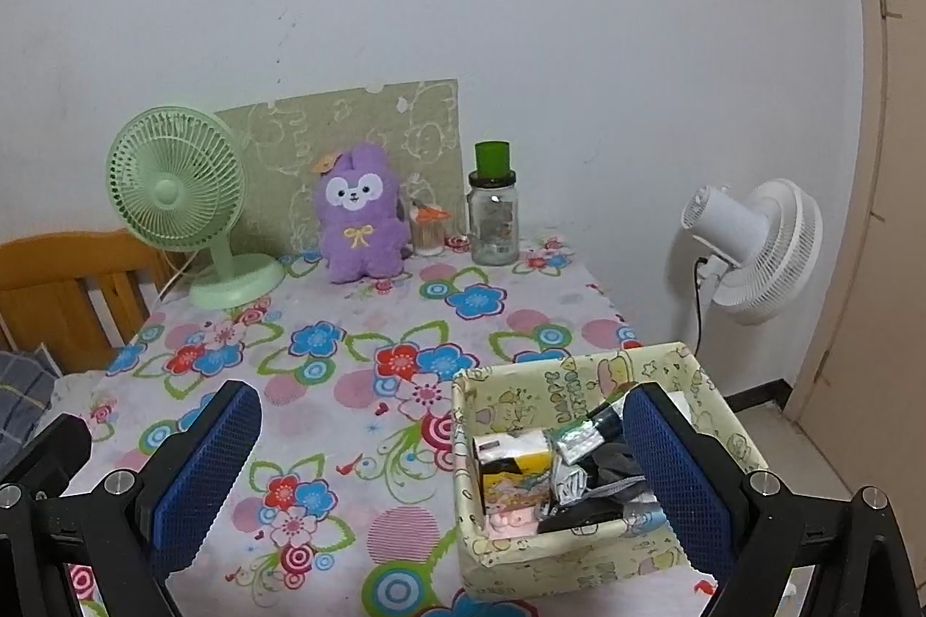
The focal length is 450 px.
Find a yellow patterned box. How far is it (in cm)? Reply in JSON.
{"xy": [548, 393], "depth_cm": 34.4}
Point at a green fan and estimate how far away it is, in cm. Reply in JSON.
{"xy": [172, 167], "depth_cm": 51.7}
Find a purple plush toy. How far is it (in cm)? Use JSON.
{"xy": [364, 237], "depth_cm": 68.6}
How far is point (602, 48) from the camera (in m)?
0.716
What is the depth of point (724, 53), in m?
0.721
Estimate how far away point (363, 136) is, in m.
0.757
